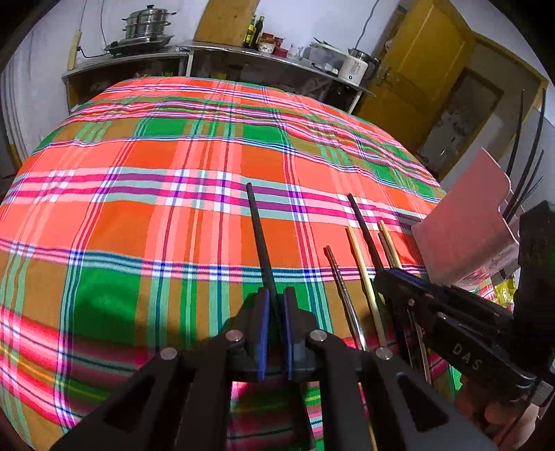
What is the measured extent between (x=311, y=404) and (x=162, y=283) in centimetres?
11.1

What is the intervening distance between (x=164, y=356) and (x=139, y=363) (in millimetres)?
41

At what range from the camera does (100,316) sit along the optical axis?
3.30 inches

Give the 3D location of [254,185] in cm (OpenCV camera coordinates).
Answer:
(-1.6, -4.4, 17.3)

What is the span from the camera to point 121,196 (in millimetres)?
126

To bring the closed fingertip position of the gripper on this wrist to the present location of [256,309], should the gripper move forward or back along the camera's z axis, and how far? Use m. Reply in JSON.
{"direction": "back", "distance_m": 0.035}

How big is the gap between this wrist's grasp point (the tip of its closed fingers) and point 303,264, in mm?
31

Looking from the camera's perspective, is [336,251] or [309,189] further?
[309,189]

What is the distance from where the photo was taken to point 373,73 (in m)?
0.902

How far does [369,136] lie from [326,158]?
22.6 centimetres

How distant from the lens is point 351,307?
0.136 meters

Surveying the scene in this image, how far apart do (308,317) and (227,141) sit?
0.583 feet

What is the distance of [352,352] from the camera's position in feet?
0.226

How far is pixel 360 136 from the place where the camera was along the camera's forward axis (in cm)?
32.5

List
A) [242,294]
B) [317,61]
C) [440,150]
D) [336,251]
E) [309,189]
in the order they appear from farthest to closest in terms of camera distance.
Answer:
[440,150] > [317,61] > [309,189] > [336,251] > [242,294]

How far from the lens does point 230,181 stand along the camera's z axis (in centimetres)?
16.8

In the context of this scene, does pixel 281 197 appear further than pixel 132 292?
Yes

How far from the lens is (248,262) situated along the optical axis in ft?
0.443

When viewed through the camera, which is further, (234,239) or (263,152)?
(263,152)

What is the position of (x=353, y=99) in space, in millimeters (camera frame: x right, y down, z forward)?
(501, -876, 1064)

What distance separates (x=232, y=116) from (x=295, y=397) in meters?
0.285

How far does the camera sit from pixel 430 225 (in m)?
0.197

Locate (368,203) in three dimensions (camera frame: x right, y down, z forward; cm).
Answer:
(10.3, -3.8, 21.5)

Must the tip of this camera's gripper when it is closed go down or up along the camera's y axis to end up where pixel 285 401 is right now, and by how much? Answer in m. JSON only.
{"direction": "down", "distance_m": 0.055}

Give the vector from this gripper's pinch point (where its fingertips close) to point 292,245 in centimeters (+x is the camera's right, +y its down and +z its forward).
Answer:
(1.4, -3.0, 2.2)

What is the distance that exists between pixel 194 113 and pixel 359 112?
1414 mm

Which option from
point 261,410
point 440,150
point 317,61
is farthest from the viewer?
point 440,150
